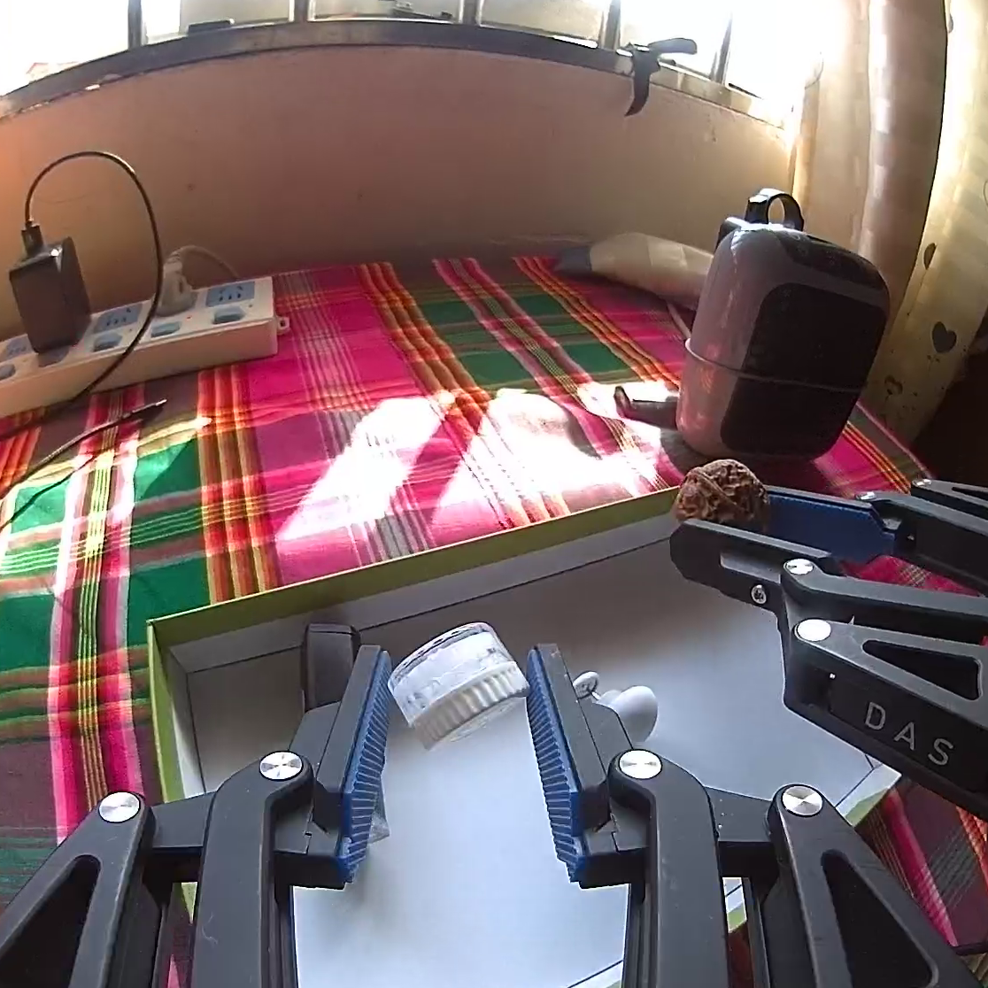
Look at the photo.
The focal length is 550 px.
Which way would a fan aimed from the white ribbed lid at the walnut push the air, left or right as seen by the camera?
Right.
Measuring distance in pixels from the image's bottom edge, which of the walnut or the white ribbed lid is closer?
The white ribbed lid.
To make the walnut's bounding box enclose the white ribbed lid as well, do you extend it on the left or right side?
Left.
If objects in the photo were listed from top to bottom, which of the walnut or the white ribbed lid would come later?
The white ribbed lid.
